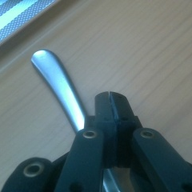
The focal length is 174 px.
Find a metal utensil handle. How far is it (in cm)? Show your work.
Position in the image: (56, 86)
Edges: (54, 93), (71, 82)
Span in the image = sqrt((71 - 54)^2 + (93 - 82)^2) = 20 px
Real span ≈ 1.4 cm
Depth = focal length * real span / span in the image = 174 * 1.4 / 20 = 12.2 cm
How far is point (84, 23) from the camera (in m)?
0.14
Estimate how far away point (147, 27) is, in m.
0.14
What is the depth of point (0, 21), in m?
0.15
